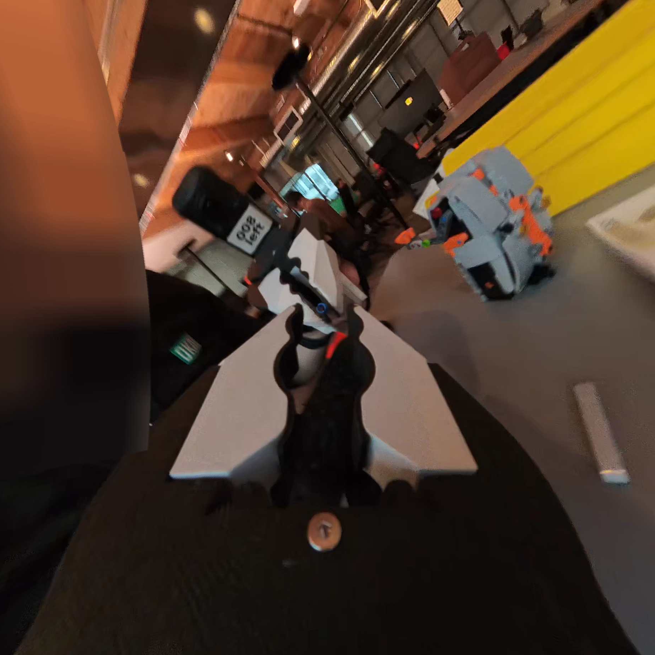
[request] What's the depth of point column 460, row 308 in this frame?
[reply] 0.314 m
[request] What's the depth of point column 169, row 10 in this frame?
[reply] 2.344 m
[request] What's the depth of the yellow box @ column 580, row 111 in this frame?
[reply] 0.254 m
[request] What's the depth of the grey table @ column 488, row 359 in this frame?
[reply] 0.231 m
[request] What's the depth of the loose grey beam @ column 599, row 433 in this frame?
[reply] 0.138 m
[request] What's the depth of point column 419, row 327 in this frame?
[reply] 0.346 m
